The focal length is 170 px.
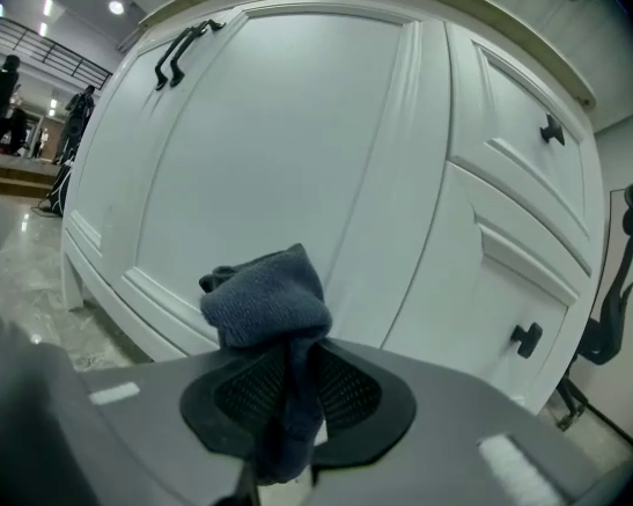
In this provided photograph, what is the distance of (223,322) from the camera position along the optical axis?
0.263 ft

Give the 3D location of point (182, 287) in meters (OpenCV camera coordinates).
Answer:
(-0.115, 0.030, 0.124)

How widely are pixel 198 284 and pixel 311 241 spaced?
0.325ft

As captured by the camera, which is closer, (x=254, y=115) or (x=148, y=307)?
(x=254, y=115)

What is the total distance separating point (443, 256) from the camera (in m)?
0.103

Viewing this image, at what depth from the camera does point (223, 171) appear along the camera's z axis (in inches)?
4.50

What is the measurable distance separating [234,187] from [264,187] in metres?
0.024

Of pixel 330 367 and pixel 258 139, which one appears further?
pixel 258 139

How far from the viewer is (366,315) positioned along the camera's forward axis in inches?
4.39

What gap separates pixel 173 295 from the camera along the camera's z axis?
12.6 cm

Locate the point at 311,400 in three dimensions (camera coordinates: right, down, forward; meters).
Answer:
(-0.002, 0.099, 0.097)

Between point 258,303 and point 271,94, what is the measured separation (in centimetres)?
15.7

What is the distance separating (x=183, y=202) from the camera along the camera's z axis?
0.391 ft

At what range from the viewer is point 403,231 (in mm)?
106

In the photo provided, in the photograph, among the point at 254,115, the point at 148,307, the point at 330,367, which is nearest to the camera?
the point at 330,367

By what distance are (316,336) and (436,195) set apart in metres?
0.119

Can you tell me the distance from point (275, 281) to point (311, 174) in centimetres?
7.3

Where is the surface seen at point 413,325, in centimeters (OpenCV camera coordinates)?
(6.8, 5.0, 10.9)

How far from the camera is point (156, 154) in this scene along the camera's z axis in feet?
0.385

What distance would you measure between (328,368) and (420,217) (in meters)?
0.108

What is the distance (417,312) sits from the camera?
0.108 meters

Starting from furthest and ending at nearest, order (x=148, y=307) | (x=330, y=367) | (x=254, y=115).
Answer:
(x=148, y=307)
(x=254, y=115)
(x=330, y=367)

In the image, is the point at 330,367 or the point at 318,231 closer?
the point at 330,367
